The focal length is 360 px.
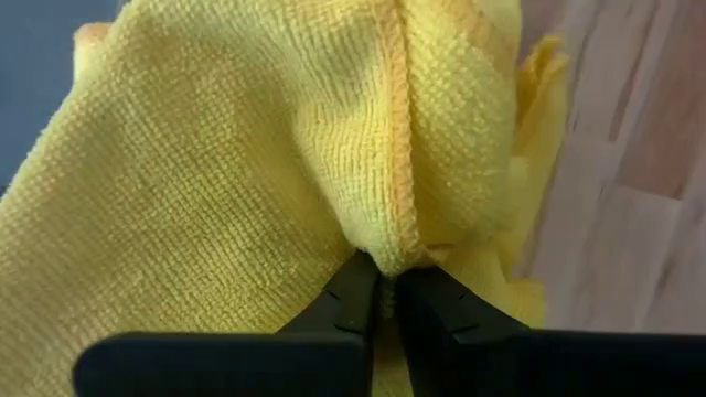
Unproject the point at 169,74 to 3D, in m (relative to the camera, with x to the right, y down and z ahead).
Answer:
(-0.056, -0.038, 0.106)

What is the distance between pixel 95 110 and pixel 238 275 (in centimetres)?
6.4

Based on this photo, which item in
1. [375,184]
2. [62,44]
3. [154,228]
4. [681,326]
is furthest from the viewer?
[62,44]

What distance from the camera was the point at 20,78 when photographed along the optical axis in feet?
3.815

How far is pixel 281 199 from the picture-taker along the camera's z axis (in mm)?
111

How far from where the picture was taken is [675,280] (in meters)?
0.200

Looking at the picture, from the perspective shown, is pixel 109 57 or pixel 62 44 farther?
pixel 62 44

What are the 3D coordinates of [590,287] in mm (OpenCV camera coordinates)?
(135, 49, 204)

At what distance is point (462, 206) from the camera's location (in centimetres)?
9.2

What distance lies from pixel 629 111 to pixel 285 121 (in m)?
0.202

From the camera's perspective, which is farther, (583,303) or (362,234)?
(583,303)

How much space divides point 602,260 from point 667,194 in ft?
0.170

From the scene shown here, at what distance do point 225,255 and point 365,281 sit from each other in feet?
0.180

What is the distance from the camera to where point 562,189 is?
20.4 centimetres

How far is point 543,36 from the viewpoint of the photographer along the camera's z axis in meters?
0.204

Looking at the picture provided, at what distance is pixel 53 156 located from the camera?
10.1 cm

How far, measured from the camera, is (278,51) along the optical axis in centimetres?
9.9
